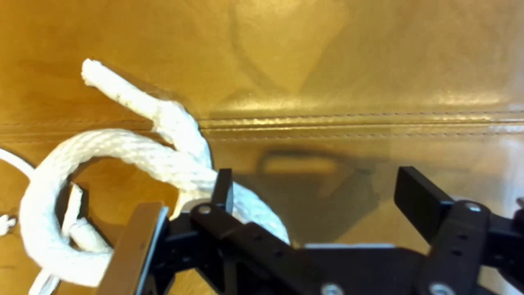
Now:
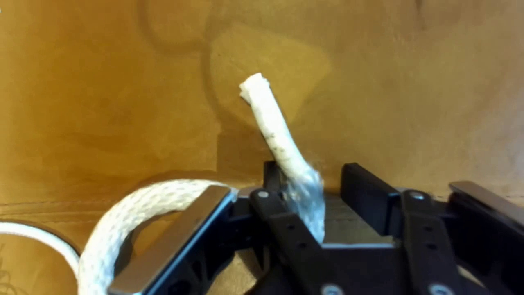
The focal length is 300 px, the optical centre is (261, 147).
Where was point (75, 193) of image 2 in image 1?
[34, 116]
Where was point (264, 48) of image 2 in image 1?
out of view
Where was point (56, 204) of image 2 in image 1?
[18, 126]
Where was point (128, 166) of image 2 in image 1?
[80, 90]
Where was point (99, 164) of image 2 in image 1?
[53, 89]
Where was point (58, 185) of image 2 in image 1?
[18, 109]
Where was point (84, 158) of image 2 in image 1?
[39, 83]
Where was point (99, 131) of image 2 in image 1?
[51, 57]
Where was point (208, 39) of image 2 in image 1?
out of view
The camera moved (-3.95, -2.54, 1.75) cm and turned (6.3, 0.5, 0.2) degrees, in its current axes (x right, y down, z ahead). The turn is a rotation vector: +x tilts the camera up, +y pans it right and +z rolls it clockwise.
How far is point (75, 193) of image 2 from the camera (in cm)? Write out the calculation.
In image 1: (34, 116)
Lens distortion: small
With the camera's turn undone = (34, 116) rotated by (-6.3, -0.5, -0.2) degrees = (31, 150)
Parallax in x = 31 - 75 = -44 px
Pixels from centre = 31 - 261 = -230 px
Depth = (focal length · move right - pixels from centre · move ahead) / parallax = (300 · (-3.95) - (-230) · 1.75) / (-44) = (-1185 - (-402.5)) / (-44) = -782.5 / (-44) = 17.8 cm
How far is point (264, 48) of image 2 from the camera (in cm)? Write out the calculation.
In image 1: out of view, so can't triangulate
Depth by eye ≈ 16.7 cm
